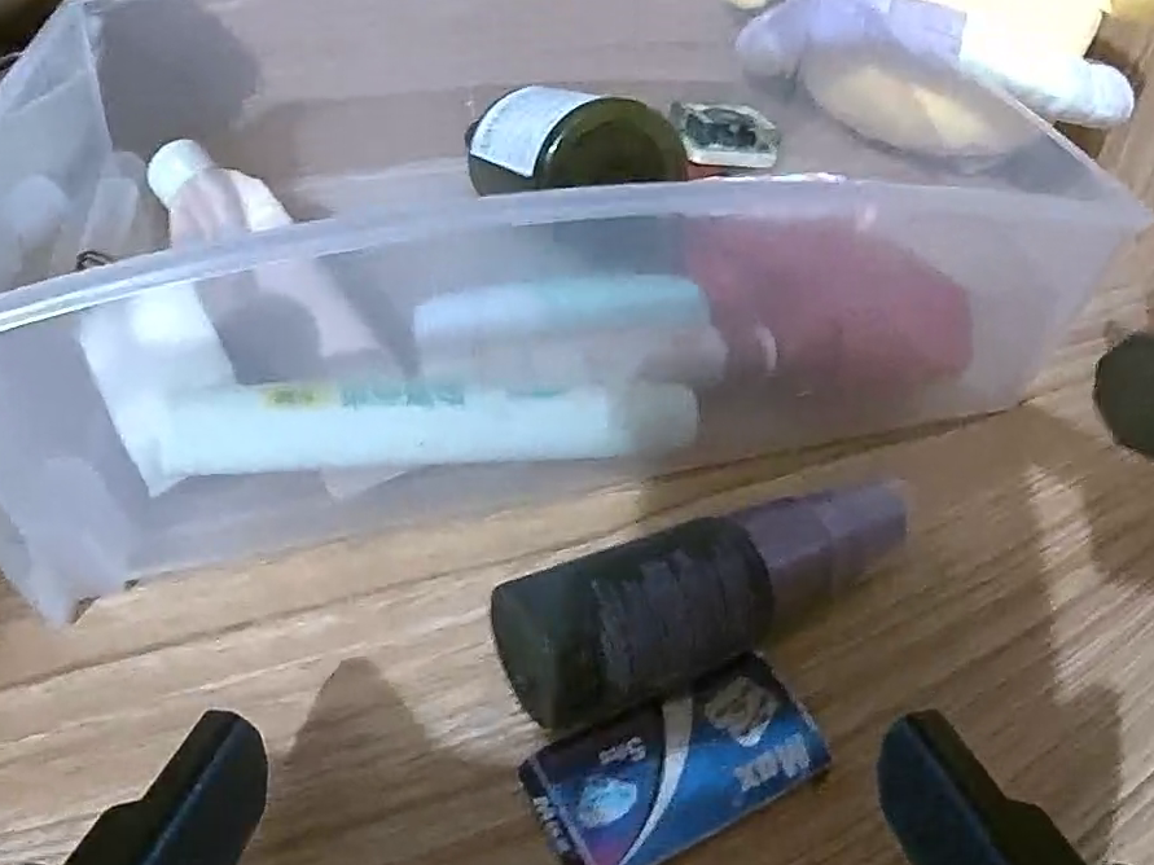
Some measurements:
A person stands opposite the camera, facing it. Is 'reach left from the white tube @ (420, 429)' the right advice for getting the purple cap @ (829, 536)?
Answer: Yes
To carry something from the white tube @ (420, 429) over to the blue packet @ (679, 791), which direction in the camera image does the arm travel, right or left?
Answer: Right
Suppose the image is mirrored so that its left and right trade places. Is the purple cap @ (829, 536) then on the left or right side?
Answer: Left
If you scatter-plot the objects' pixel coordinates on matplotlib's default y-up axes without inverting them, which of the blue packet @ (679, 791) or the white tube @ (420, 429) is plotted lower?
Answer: The white tube
